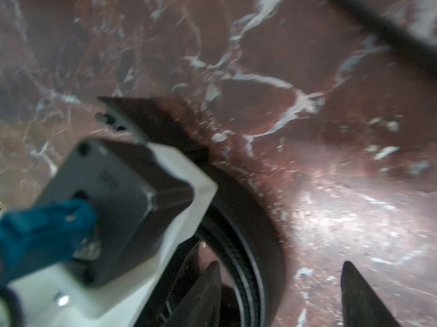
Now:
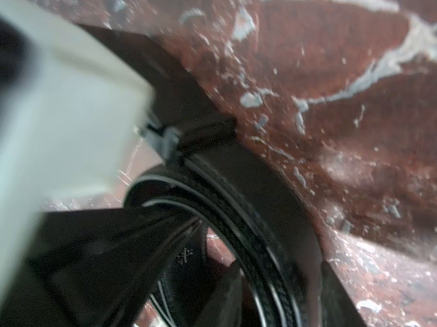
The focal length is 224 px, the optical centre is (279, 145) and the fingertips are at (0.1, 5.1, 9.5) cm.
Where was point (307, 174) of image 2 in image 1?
[257, 183]
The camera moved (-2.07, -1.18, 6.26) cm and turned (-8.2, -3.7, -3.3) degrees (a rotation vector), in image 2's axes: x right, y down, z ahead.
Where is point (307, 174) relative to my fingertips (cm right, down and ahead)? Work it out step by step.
Same point in image 1: (257, 183)
Lens distortion: small
With the camera's turn undone = (257, 183) rotated by (8.2, 3.7, 3.3) degrees = (271, 150)
Disparity in x = 271 − 307 = -36 px
Pixels from centre = 271 − 279 = -8 px
Depth = (focal length × move right − pixels from centre × move ahead) ÷ disparity = (224 × (-2.07) − (-8) × 6.26) ÷ (-36) = (-463.68 − (-50.08)) ÷ (-36) = -413.6 ÷ (-36) = 11.5 cm
Right of the camera = (x − centre x) × depth ÷ focal length = (307 − 279) × 11.5 ÷ 224 = 1.4 cm
Down from the camera = (y − centre y) × depth ÷ focal length = (174 − 145) × 11.5 ÷ 224 = 1.5 cm
From the fingertips = (right, down, depth) − fingertips = (1.4, 1.5, 11.5) − (0.1, 5.1, 9.5) = (1.3, -3.6, 2.0) cm
Would closing now pinch that exact spot? no
